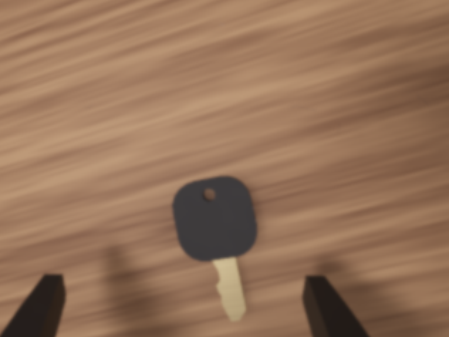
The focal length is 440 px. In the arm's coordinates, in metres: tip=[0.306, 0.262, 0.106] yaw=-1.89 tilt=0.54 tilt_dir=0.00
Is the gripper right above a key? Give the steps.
Key: pixel (218, 232)
Going straight down, the gripper lands at: (195, 264)
Gap right in the picture ≈ 0.009 m
Gap up in the picture ≈ 0.012 m
Picture right, in the arm's axes = (cos(yaw), sin(yaw)) = (cos(-1.89), sin(-1.89)) = (-0.314, -0.949)
Picture up, in the arm's axes = (-sin(yaw), cos(yaw)) = (0.949, -0.314)
Move = gap right * picture right + gap up * picture up = 0.009 * (-0.314, -0.949) + 0.012 * (0.949, -0.314) = (0.009, -0.012) m
Goal = tip + move = (0.306, 0.262) + (0.009, -0.012) = (0.315, 0.250) m
Distance to move = sqrt(0.009^2 + (-0.012)^2) = 0.015 m
Lined up (within 0.02 m)? 0.015 < 0.02, so yes
